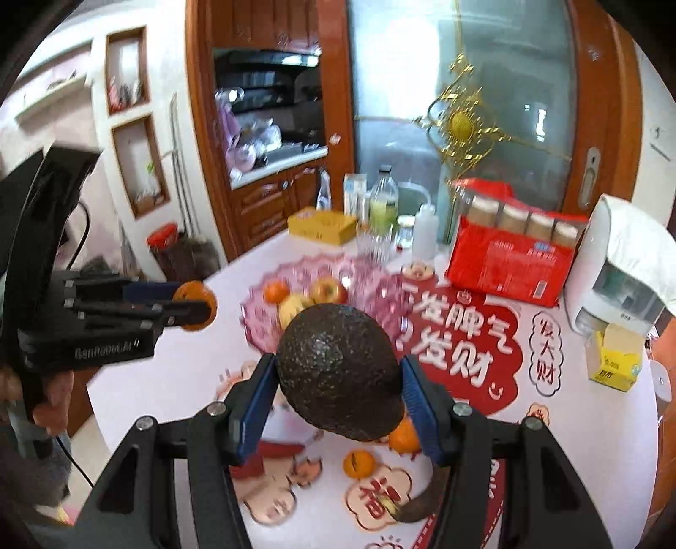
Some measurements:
Input: Can the hand, opened 70 millimetres, get around the dark avocado at 339,370? Return a boolean.
Output: True
Input: From where this photo was taken, how far away is the dark avocado at 339,370? Use millimetres. Just the number.
Output: 100
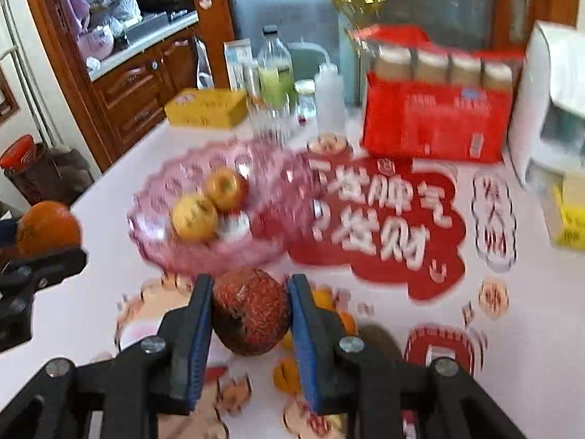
Input: Can the hand, opened 80 millimetres, get around the red-yellow apple at 227,187? Return a boolean.
Output: True
Input: From where this photo was taken, how far away is the red-yellow apple at 227,187? Use millimetres. Just the number.
Output: 473
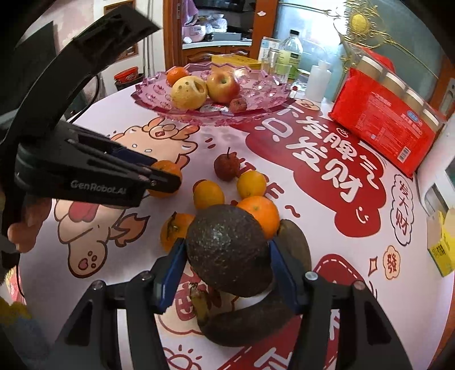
Input: From where this photo was taken, how far away is the orange at 261,207? Use millimetres. Just the number.
Output: 148
